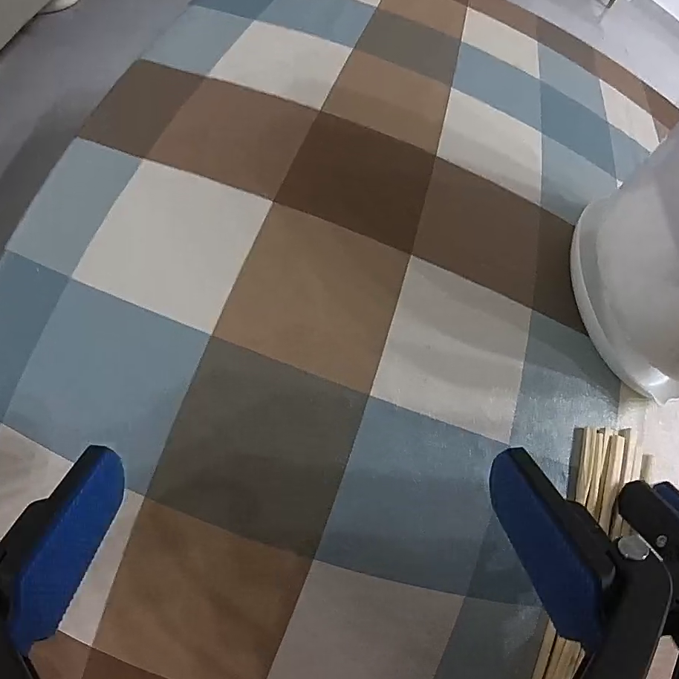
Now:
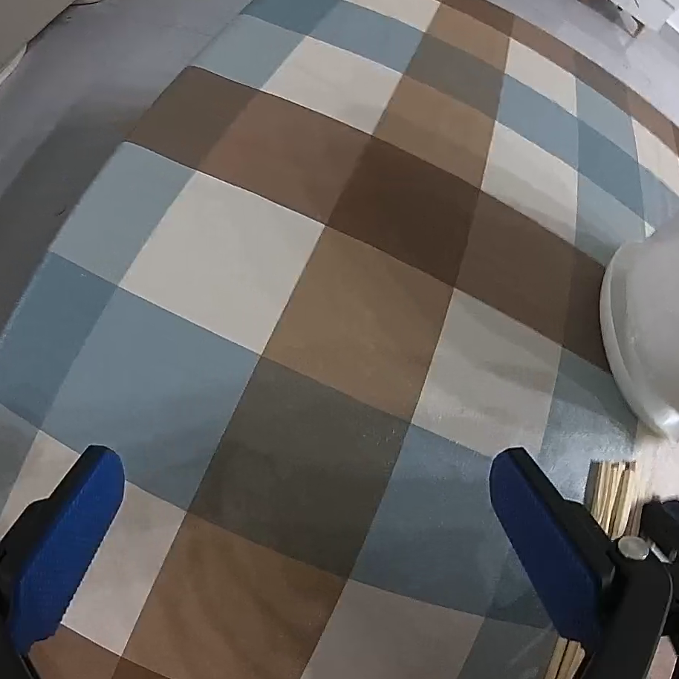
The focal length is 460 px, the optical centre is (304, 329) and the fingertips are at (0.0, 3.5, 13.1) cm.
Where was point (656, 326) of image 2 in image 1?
[628, 280]
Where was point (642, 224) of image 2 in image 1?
[613, 182]
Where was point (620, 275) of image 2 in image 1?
[589, 233]
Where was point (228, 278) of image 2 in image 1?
[177, 262]
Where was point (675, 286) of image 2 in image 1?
[645, 237]
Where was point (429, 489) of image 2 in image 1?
[395, 463]
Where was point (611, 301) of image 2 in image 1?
[581, 260]
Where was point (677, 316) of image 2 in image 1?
[649, 268]
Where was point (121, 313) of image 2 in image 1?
[75, 304]
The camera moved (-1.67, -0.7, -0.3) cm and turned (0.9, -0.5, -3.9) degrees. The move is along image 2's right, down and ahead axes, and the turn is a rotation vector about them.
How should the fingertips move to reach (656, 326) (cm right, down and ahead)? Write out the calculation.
Same point in image 1: (628, 280)
Lens distortion: too large to triangulate
Depth ≈ 15.7 cm
Right of the camera ≈ 15.4 cm
Down from the camera ≈ -0.2 cm
Offset = (right, down, depth) - fingertips = (15.4, -0.2, 15.7) - (0.0, 3.5, 13.1) = (15.4, -3.7, 2.6) cm
If I closed now, would that point be between the fingertips? no
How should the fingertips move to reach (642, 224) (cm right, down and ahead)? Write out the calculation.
Same point in image 1: (613, 182)
Lens distortion: too large to triangulate
Depth ≈ 23.7 cm
Right of the camera ≈ 22.4 cm
Down from the camera ≈ -7.0 cm
Offset = (right, down, depth) - fingertips = (22.4, -7.0, 23.7) - (0.0, 3.5, 13.1) = (22.4, -10.5, 10.6) cm
If I closed now, would that point be between the fingertips? no
